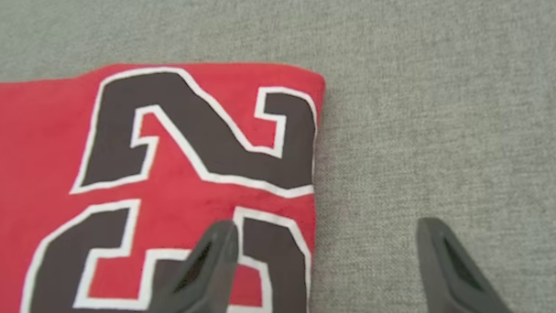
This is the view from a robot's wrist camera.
> So how far away from us is the point at (x=496, y=77) in this picture?
approximately 14.8cm
> quick q: the point at (x=134, y=58) farther from cam than the point at (x=493, y=191)?
yes
> The point at (x=352, y=233) is less than 8cm from camera, true?
no
> How far away from the viewer does the point at (x=287, y=259) sit?
approximately 12.0cm
> What is the distance between the camera and the point at (x=340, y=234)?
approximately 13.8cm
> Give me the depth of the point at (x=5, y=250).
approximately 13.1cm
